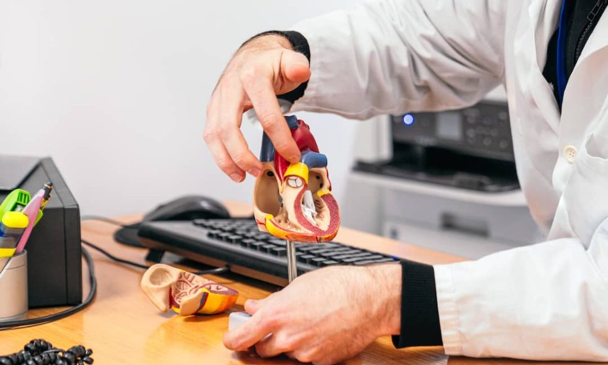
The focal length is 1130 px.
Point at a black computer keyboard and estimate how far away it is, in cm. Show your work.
Position in the image: (247, 247)
Opposite edges: (139, 234), (396, 260)
Size in pixels = √((396 − 139)² + (260 − 234)²) = 258 px
Real size ≈ 28.1 cm
Depth = focal length × real size ÷ size in pixels = 1130 × 28.1 ÷ 258 = 123.1 cm
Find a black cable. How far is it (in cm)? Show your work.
Position in the image: (146, 267)
Opposite edges: (83, 243), (227, 272)
Size in pixels = √((227 − 83)² + (272 − 243)²) = 147 px
Real size ≈ 15.9 cm
Depth = focal length × real size ÷ size in pixels = 1130 × 15.9 ÷ 147 = 122.2 cm
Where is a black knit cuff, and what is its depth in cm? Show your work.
Position in the image: (418, 307)
Opposite edges: (417, 262), (419, 345)
Size in pixels = √((419 − 417)² + (345 − 262)²) = 83 px
Real size ≈ 7.3 cm
Depth = focal length × real size ÷ size in pixels = 1130 × 7.3 ÷ 83 = 99.4 cm
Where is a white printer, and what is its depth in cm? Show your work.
Position in the image: (443, 182)
Opposite edges: (348, 179), (517, 186)
Size in pixels = √((517 − 348)² + (186 − 179)²) = 169 px
Real size ≈ 30.1 cm
Depth = focal length × real size ÷ size in pixels = 1130 × 30.1 ÷ 169 = 201.3 cm
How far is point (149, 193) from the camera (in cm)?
163.6
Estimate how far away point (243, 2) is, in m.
1.726
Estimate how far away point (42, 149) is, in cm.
150.0
